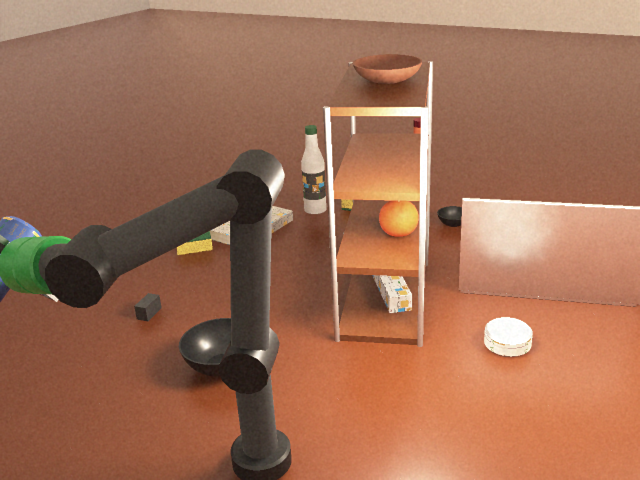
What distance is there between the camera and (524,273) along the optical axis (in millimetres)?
1404

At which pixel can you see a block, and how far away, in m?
(147, 307), 1.421 m

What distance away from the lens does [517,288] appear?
1.427m

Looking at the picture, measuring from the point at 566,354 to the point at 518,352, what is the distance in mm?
89

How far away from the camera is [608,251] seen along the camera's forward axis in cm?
133.4

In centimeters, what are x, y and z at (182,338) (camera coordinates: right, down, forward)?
(-25.0, 17.9, 127.2)

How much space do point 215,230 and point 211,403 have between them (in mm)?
628

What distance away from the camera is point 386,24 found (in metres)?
4.293

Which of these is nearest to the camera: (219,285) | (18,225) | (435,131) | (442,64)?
(18,225)

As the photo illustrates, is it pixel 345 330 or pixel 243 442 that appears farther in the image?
pixel 345 330

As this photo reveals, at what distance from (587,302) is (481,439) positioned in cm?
47.2

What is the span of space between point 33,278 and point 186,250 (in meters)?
0.860

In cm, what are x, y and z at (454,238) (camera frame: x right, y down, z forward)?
(32.6, -0.4, 169.2)

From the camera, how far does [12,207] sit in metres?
1.999

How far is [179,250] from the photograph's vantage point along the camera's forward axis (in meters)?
1.678

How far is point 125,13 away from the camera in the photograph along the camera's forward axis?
5.204 m

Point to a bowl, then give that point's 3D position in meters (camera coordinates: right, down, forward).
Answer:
(387, 64), at (0.126, -0.328, 1.305)

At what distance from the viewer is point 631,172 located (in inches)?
78.98

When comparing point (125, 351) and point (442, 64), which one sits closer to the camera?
point (125, 351)
